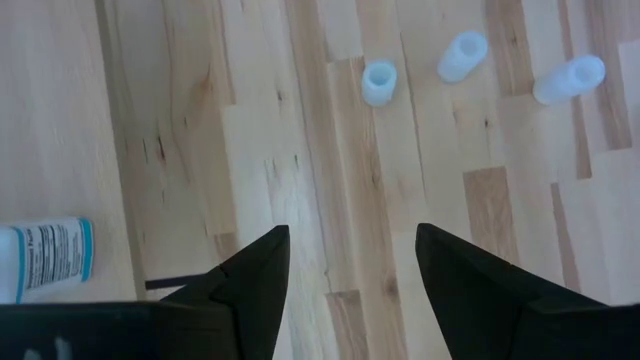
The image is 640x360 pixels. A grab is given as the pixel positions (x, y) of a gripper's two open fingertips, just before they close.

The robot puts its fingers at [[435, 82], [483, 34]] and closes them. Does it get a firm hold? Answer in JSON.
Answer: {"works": true}

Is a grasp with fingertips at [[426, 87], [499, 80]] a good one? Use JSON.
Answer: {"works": false, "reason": "slips"}

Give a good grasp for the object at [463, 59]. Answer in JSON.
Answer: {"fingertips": [[439, 43], [480, 76]]}

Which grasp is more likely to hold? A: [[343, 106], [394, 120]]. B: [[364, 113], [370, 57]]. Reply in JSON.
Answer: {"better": "B", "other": "misses"}

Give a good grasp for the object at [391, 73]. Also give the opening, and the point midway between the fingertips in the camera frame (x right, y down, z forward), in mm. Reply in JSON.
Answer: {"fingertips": [[352, 87], [401, 85]], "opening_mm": 51, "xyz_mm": [56, -101, 337]}

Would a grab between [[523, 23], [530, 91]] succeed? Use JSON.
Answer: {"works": false, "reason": "misses"}

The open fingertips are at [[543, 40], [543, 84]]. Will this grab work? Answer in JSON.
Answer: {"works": false, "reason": "finger_hits_object"}

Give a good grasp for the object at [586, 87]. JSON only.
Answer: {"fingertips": [[552, 58], [576, 106]]}

